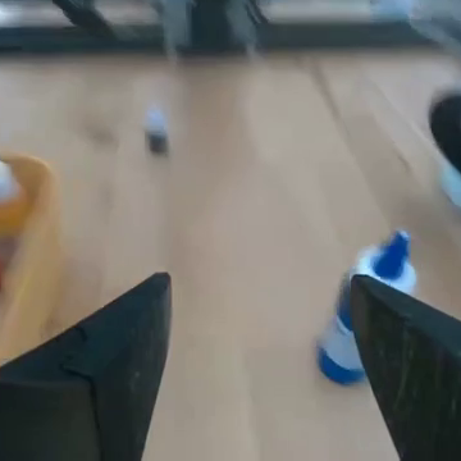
What side-to-side motion aligns the claw with the bottle near (339, 343)? Right: 5.1 centimeters
What distance along the pointing axis separates the jaws from the bottle near (339, 343)? 9.8 centimeters
